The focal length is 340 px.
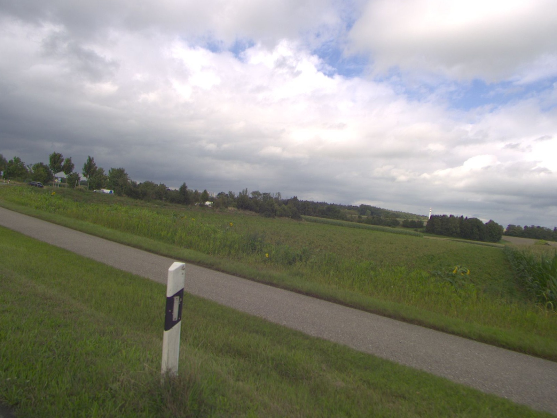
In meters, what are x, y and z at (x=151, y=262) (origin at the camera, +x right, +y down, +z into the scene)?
(-3.42, 1.38, 9.21)

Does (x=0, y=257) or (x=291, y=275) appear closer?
(x=0, y=257)

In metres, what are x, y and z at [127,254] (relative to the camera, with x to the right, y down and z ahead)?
(-4.33, 1.27, 9.80)

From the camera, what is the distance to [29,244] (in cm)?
856

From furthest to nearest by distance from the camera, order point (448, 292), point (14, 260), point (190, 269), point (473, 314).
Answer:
point (190, 269), point (448, 292), point (473, 314), point (14, 260)

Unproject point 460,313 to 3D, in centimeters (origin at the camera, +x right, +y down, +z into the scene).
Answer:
(401, 222, 758)

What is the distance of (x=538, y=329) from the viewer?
7.03 m

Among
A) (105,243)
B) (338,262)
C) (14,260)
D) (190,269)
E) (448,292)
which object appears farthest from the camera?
(105,243)

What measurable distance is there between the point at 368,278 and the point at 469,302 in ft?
8.77

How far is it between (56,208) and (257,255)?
15939 millimetres

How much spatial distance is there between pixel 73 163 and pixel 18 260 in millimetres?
79345

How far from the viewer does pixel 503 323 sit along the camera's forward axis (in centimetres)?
704

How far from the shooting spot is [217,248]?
38.5 feet

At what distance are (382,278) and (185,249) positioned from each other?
6268mm

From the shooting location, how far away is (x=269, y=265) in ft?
34.1

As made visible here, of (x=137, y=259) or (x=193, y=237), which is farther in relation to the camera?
(x=193, y=237)

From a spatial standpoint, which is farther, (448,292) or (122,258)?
(122,258)

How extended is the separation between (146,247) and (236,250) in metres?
2.99

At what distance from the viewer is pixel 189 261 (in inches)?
397

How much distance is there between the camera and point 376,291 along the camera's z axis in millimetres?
8649

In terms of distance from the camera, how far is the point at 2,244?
809 cm

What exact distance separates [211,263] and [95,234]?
6077mm

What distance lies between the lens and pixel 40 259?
7.03m
